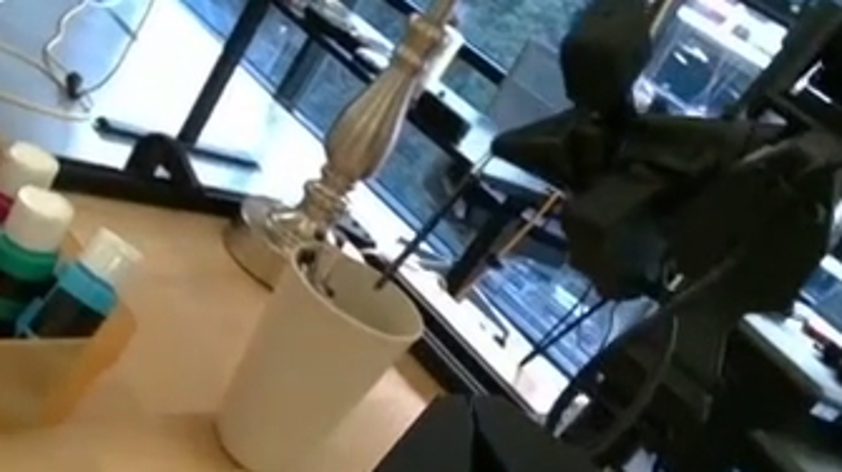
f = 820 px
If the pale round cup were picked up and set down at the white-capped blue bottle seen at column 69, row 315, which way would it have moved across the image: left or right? left
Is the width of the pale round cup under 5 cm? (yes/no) no
